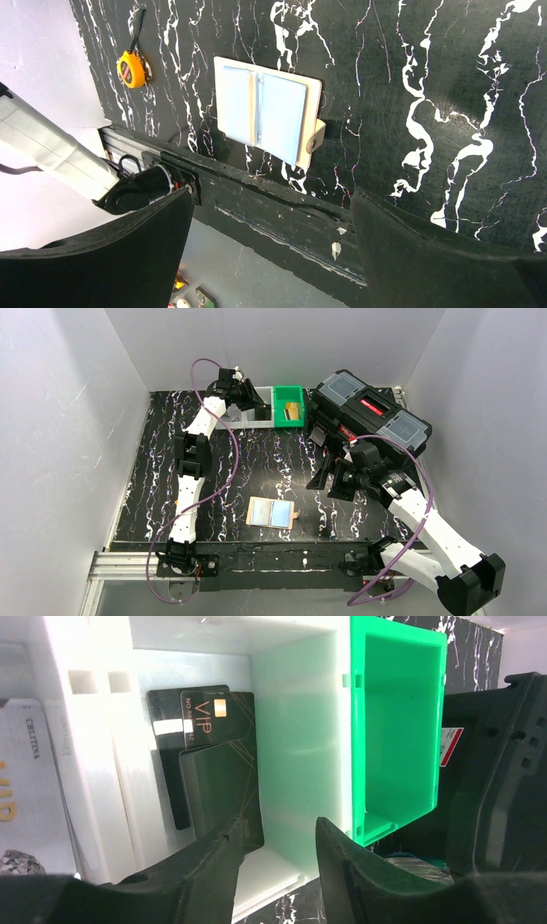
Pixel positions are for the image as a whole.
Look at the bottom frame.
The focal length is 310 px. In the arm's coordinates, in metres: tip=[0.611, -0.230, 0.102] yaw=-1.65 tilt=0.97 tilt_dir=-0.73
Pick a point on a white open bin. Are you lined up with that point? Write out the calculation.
White open bin: pixel (299, 740)
Where the gripper would land if it went straight down: (206, 798)
Error right in the picture ≈ 0.043 m
Error up in the picture ≈ 0.039 m
Picture right, in the arm's axes = (cos(yaw), sin(yaw)) = (cos(-1.65), sin(-1.65)) = (-0.079, -0.997)
Picture up, in the arm's axes = (-sin(yaw), cos(yaw)) = (0.997, -0.079)
Move = error right × picture right + error up × picture up = 0.043 × (-0.079, -0.997) + 0.039 × (0.997, -0.079) = (0.035, -0.046) m
Goal = tip + move = (0.611, -0.230) + (0.035, -0.046) = (0.646, -0.276) m
Distance to move = √(0.035² + (-0.046)²) = 0.058 m
Lined up (within 0.02 m)? 0.058 ≥ 0.02, so no
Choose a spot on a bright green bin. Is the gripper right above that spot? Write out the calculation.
Bright green bin: pixel (398, 719)
Where the gripper would land if it went straight down: (206, 798)
Error right in the picture ≈ 0.163 m
Error up in the picture ≈ 0.056 m
Picture right, in the arm's axes = (cos(yaw), sin(yaw)) = (cos(-1.65), sin(-1.65)) = (-0.079, -0.997)
Picture up, in the arm's axes = (-sin(yaw), cos(yaw)) = (0.997, -0.079)
Move = error right × picture right + error up × picture up = 0.163 × (-0.079, -0.997) + 0.056 × (0.997, -0.079) = (0.043, -0.167) m
Goal = tip + move = (0.611, -0.230) + (0.043, -0.167) = (0.654, -0.397) m
Distance to move = √(0.043² + (-0.167)²) = 0.172 m
Lined up (within 0.02 m)? 0.172 ≥ 0.02, so no
